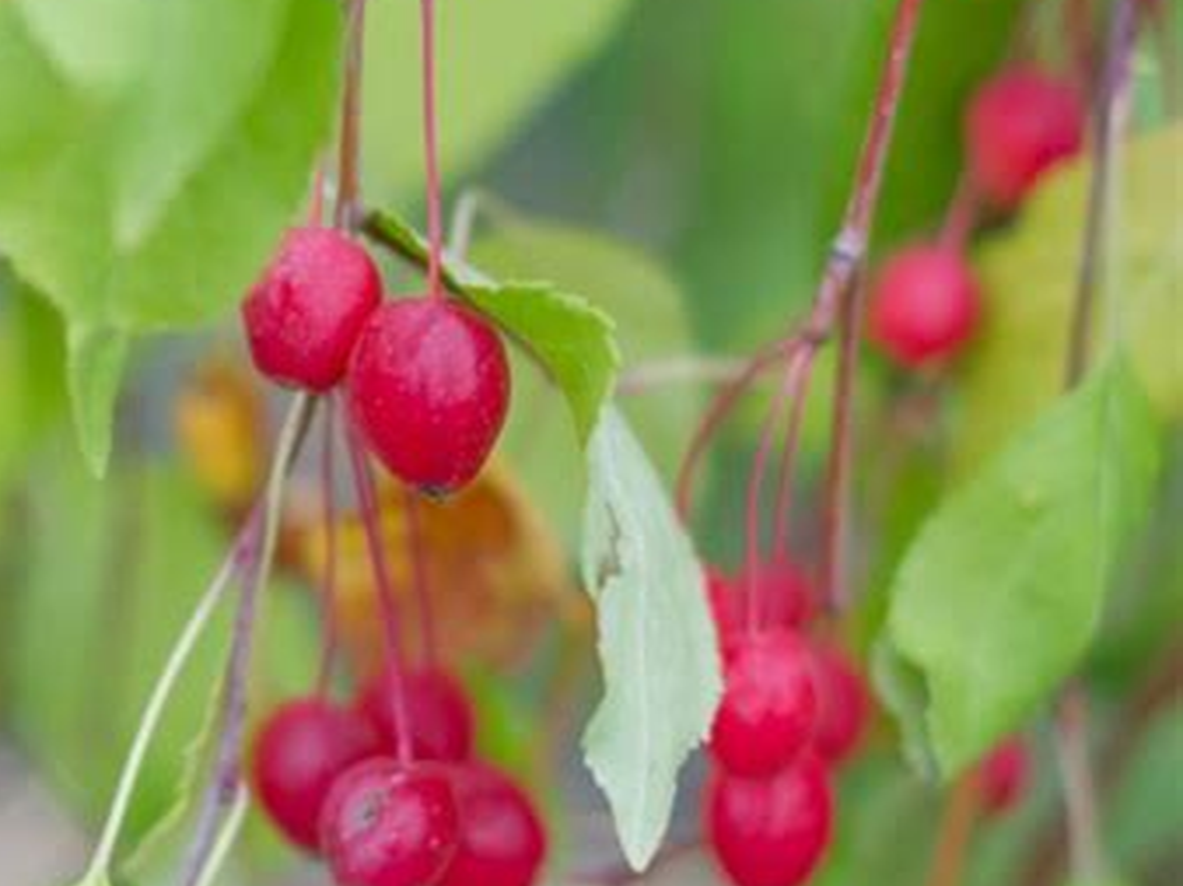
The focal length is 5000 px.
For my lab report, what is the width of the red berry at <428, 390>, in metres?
0.010 metres or so.
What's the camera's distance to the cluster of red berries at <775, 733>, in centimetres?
That's 35.2 centimetres.
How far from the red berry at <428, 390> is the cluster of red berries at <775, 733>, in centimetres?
The distance is about 4.4 centimetres.
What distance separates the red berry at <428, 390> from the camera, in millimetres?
About 324 millimetres.
